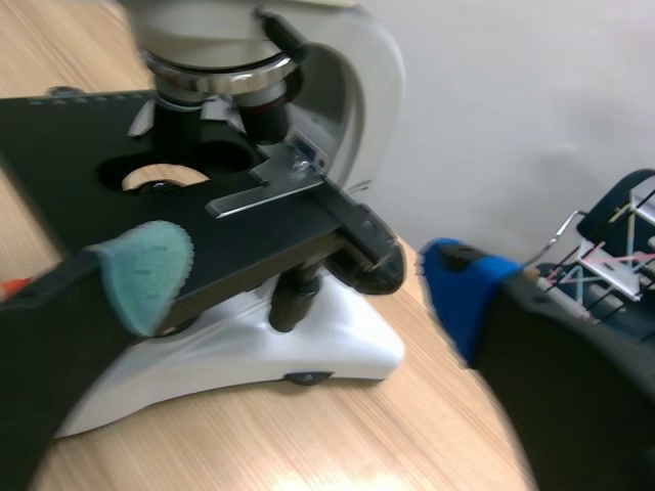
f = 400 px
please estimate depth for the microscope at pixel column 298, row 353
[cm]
About 31.1 centimetres
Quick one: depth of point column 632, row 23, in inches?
About 39.9 inches
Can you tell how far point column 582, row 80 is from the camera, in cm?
About 110.7 centimetres
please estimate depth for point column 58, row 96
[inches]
About 7.9 inches
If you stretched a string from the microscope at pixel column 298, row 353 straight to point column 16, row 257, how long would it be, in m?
About 0.250 metres
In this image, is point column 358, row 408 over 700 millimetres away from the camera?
Nope
